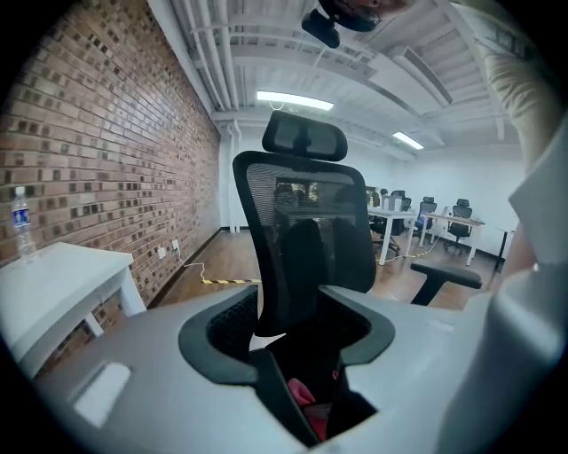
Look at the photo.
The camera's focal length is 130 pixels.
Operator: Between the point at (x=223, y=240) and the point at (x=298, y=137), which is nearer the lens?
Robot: The point at (x=298, y=137).
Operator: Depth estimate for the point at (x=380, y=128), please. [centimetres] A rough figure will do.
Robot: Approximately 264 cm.
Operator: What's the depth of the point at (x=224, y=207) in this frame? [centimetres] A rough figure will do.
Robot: Approximately 294 cm.
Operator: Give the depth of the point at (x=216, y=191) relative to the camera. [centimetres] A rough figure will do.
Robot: Approximately 271 cm.
